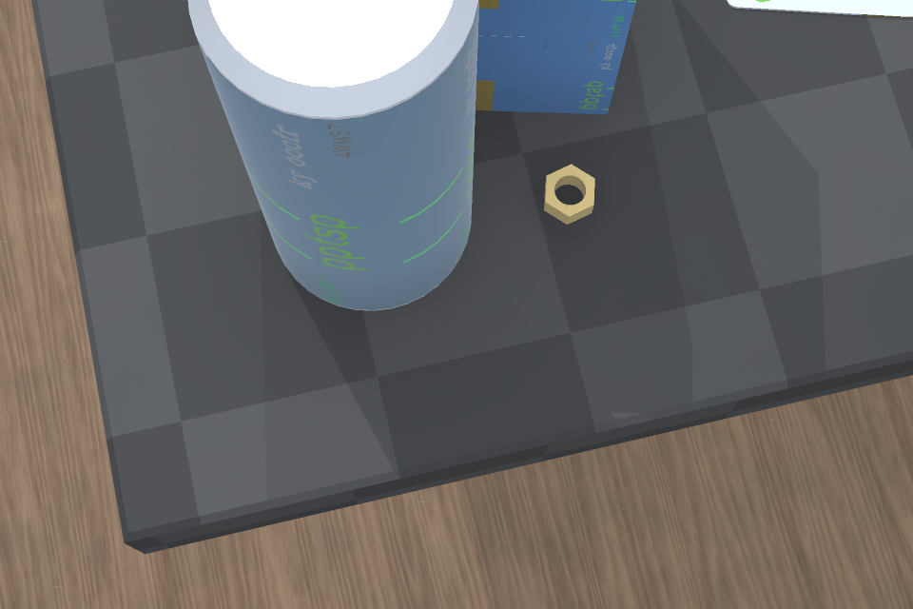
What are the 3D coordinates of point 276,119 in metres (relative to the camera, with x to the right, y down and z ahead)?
(-0.032, -0.033, 0.261)

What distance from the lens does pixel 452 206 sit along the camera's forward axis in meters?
0.33

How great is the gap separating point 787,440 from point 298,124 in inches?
43.94

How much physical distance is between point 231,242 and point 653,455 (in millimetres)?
967

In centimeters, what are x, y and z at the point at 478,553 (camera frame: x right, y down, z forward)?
(2.0, 22.1, 128.6)

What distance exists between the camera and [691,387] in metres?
0.38

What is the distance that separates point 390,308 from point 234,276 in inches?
1.69

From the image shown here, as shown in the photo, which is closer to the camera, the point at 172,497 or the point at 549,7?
the point at 549,7

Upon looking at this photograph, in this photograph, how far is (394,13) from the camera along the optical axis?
25.6cm

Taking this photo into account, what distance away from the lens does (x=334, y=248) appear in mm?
328

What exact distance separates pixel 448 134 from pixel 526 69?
0.288 ft

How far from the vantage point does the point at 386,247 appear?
0.33 m

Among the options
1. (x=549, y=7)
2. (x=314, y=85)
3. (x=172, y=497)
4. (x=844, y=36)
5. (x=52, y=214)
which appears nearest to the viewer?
(x=314, y=85)

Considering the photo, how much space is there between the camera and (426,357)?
37.7 centimetres

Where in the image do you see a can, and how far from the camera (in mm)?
(353, 134), 263 mm

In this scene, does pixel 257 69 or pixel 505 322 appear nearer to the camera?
pixel 257 69

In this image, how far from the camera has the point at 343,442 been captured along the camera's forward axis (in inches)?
14.60

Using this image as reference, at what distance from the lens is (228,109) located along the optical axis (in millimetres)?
279
